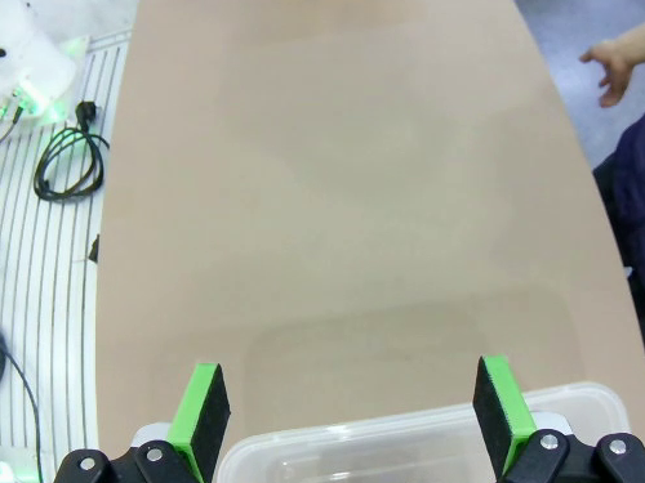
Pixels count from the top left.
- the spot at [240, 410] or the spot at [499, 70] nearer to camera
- The spot at [240, 410] is the nearer one.
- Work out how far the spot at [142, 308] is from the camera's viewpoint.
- The spot at [142, 308] sits about 0.495 m away.
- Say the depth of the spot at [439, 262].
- Estimated at 0.477 m.
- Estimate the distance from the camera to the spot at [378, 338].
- The camera is 0.456 m from the spot at [378, 338].
